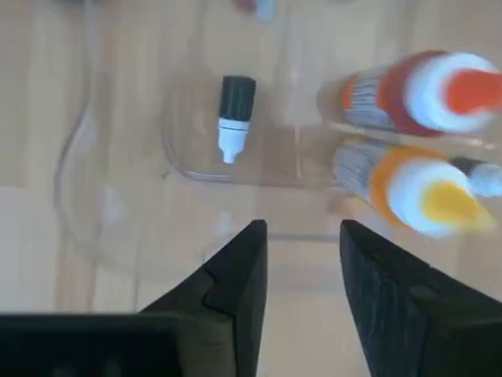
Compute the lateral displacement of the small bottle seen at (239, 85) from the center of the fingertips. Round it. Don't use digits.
Three centimetres left.
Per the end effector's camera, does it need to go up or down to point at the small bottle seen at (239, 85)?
Up.
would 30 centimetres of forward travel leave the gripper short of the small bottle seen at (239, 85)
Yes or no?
No.
